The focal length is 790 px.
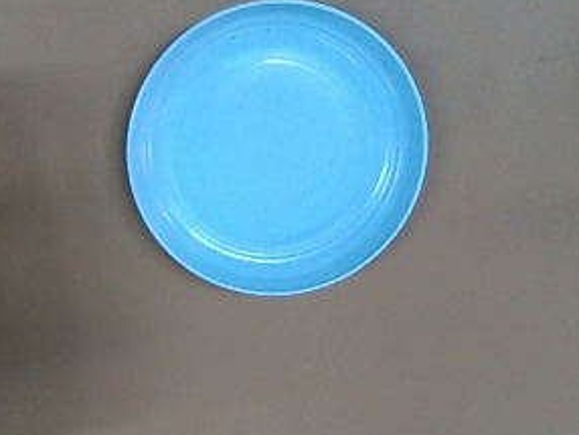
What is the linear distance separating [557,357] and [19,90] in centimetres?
43.7

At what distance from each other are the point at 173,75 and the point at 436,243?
223mm

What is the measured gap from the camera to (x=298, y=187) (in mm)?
552

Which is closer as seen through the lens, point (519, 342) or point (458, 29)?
point (458, 29)

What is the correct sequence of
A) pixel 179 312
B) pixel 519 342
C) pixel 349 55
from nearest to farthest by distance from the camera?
pixel 349 55
pixel 179 312
pixel 519 342

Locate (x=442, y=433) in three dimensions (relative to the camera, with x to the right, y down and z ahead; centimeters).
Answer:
(11.4, 16.5, 62.3)

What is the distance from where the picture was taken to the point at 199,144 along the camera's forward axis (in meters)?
0.534

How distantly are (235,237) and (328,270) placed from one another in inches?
2.70

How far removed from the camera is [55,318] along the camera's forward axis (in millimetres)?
557

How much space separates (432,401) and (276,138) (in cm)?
23.6

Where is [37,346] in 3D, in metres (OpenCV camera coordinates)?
(-0.186, 0.096, 0.560)

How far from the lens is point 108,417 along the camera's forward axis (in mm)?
582

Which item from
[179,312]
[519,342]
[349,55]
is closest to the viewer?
[349,55]

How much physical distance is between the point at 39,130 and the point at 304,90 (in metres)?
0.183

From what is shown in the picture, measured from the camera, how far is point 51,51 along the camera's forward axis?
0.511 metres

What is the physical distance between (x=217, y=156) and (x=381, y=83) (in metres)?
0.119

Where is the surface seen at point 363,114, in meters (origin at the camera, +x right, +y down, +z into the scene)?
(0.048, -0.069, 0.543)

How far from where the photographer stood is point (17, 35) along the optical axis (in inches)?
19.87

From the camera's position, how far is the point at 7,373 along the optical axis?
562mm

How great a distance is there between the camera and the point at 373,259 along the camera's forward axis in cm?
57.9

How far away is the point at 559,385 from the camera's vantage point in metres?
0.625

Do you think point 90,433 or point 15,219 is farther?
point 90,433

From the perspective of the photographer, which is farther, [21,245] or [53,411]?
[53,411]
